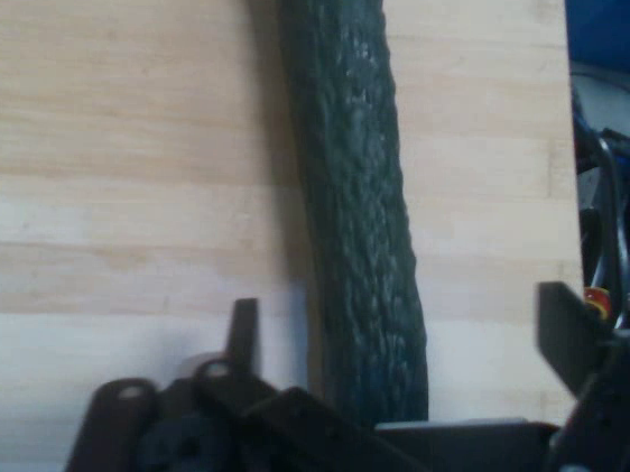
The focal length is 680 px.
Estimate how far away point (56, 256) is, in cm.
23.5
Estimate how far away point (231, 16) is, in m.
0.26
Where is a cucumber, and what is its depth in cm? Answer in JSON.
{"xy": [355, 181], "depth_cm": 21.2}
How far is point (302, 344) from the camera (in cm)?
24.2
